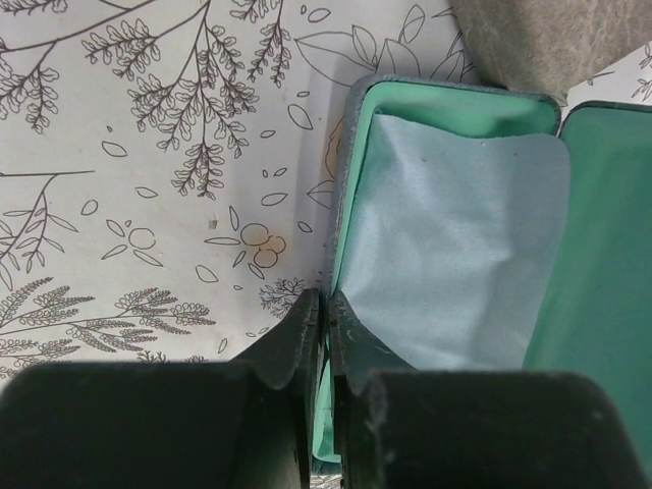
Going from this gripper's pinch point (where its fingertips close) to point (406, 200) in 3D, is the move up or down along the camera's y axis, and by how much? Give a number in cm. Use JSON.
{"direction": "up", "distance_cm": 3.5}

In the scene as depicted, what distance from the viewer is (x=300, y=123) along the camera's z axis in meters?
0.125

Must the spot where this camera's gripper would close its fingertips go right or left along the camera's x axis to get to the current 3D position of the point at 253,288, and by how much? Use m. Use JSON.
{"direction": "left", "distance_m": 0.025}

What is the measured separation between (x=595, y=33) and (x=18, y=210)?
0.166 metres

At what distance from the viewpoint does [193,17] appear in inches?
4.24

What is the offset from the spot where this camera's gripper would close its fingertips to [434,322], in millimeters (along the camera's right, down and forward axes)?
(43, 9, 2)

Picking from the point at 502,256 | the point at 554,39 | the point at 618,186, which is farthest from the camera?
the point at 502,256

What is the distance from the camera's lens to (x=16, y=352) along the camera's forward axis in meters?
0.139

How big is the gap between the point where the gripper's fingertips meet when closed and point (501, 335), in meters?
0.072

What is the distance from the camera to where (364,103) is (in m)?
0.118

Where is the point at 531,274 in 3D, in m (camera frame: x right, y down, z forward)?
(0.075, 0.010, 0.145)

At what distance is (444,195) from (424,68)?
0.041 metres

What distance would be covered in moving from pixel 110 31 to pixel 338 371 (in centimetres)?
10.6

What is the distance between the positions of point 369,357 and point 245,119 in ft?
0.263

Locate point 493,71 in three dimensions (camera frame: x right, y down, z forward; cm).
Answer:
(4.9, -5.2, 11.7)

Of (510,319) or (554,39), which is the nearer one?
(554,39)

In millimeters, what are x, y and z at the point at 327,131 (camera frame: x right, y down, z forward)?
(0, -37, 127)

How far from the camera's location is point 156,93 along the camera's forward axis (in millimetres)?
114

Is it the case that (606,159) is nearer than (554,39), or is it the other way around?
(554,39)

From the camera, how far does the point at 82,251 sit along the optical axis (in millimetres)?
128

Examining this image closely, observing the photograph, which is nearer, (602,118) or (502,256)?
(602,118)

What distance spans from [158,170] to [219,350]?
73mm

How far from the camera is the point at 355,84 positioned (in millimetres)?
122

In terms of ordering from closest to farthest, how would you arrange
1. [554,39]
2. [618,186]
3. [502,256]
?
[554,39], [618,186], [502,256]

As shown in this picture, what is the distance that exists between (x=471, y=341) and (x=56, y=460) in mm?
149

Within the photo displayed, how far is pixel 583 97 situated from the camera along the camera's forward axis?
139 millimetres

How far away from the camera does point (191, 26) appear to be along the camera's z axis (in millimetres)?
108
